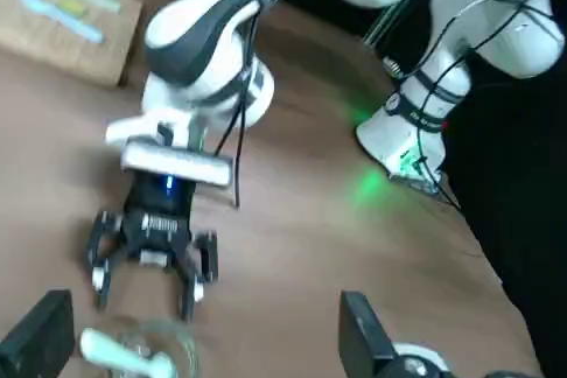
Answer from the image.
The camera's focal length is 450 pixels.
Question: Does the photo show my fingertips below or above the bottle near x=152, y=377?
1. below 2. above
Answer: 2

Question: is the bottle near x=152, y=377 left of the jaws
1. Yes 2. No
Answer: 1

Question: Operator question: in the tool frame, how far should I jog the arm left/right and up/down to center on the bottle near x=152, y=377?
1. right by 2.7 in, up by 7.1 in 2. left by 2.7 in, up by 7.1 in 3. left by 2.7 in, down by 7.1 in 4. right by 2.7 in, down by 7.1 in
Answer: 3

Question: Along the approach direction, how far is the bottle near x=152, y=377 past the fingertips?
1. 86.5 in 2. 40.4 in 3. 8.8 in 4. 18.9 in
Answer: 3

